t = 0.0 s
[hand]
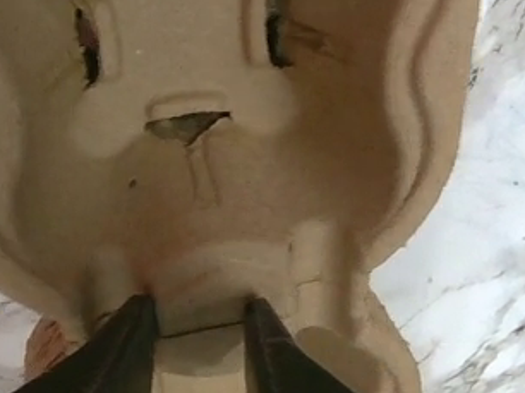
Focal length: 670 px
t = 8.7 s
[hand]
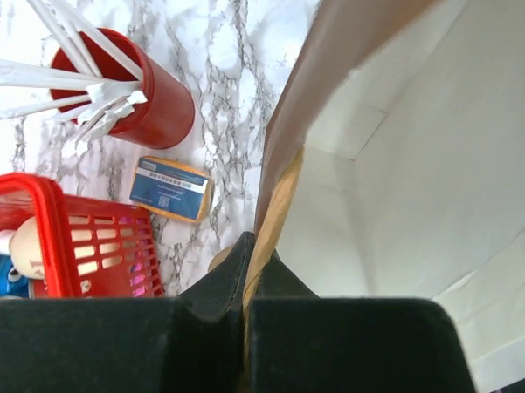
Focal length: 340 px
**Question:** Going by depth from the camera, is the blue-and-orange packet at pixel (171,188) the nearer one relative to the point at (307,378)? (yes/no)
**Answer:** no

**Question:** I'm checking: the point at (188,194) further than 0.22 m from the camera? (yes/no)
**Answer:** yes

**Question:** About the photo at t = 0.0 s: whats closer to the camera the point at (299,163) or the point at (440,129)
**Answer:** The point at (440,129) is closest.

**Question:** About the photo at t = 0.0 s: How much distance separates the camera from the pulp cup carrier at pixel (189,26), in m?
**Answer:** Approximately 0.149 m.

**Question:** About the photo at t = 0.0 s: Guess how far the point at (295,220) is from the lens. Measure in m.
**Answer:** The point at (295,220) sits about 0.146 m away.

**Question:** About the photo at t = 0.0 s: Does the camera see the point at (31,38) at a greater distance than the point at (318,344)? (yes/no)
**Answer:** no

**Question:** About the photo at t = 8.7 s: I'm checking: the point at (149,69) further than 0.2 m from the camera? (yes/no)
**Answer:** yes

